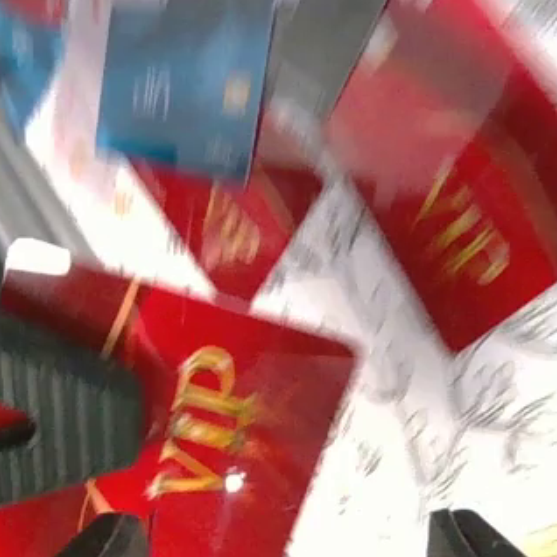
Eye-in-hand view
Looking through the camera, the red card @ (493, 197) is about 16.3 cm away.
The camera's distance to the blue card @ (188, 48) comes out to 23.6 cm.
Side to side, the width of the red card @ (493, 197) is about 4.9 cm.
